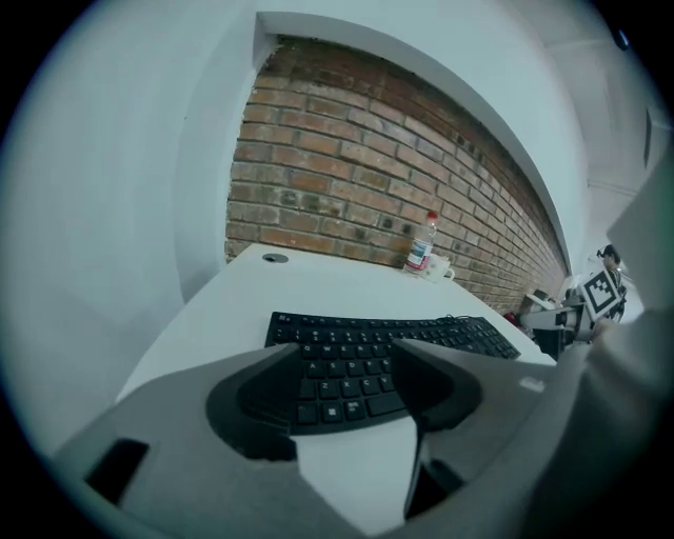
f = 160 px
direct distance the keyboard at pixel [348, 346]–the spot at pixel [379, 270] (inches) = 14.6
the keyboard at pixel [348, 346] or the spot at pixel [379, 270] in front = keyboard at pixel [348, 346]
estimated 3D distance, the spot at pixel [216, 241] to the spot at pixel [478, 301] (inches) = 34.5
the spot at pixel [240, 338] depth estimate (inches) = 6.3
which nearer the spot at pixel [478, 301] vs the spot at pixel [216, 241] = spot at pixel [216, 241]
the spot at pixel [461, 265] vs the spot at pixel [404, 188] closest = spot at pixel [404, 188]
the spot at pixel [274, 143] camera depth (inches) = 14.0
